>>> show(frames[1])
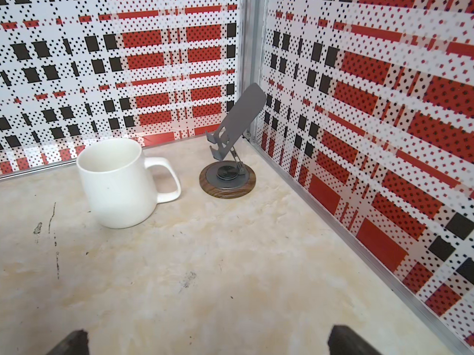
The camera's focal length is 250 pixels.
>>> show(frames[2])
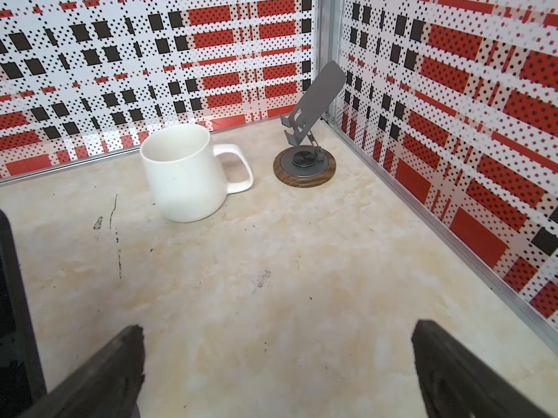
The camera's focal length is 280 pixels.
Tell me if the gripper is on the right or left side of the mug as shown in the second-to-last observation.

Right

